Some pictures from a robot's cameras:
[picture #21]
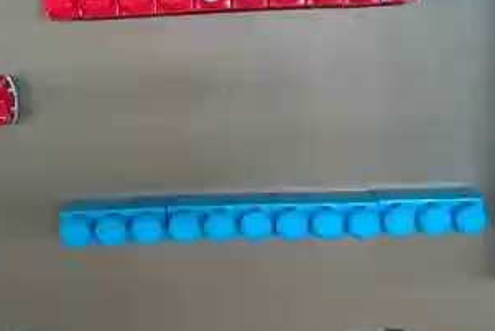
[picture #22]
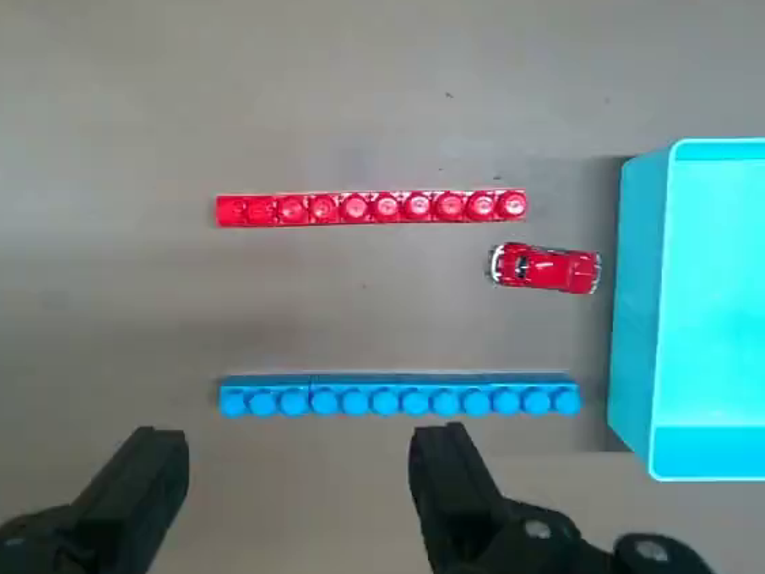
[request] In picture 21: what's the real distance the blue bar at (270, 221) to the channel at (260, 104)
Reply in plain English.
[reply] Looks like 10.7cm.
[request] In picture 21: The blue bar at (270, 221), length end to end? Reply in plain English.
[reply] I'd put the blue bar at (270, 221) at 38.0cm.
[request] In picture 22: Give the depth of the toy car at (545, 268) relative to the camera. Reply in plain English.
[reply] About 54.5cm from the camera.
